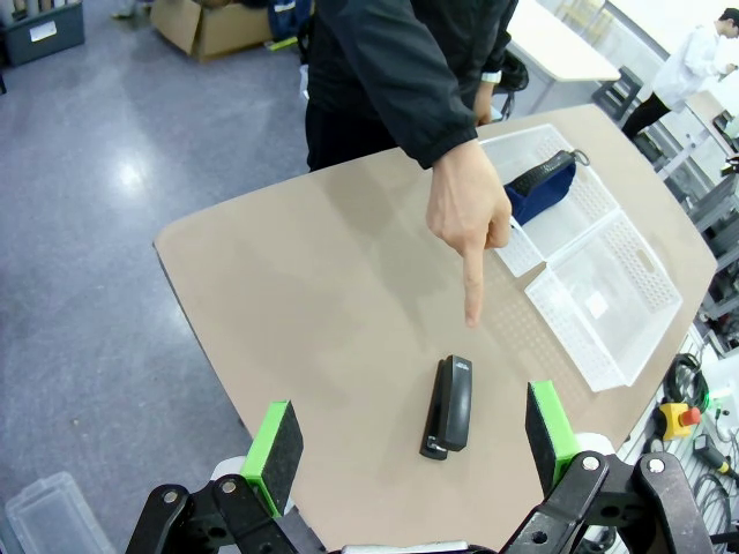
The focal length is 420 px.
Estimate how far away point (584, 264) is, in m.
0.677
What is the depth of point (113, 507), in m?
0.940
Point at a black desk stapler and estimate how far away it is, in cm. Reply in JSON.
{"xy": [447, 421], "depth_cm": 42.2}
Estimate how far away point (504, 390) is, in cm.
51.8
